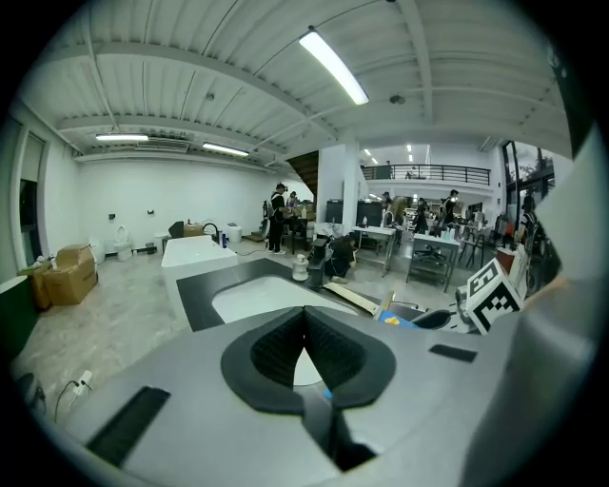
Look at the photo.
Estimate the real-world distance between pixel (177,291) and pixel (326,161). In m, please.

~3.86 meters

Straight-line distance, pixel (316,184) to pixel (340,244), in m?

~3.39 meters

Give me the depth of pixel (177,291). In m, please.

~1.08 meters

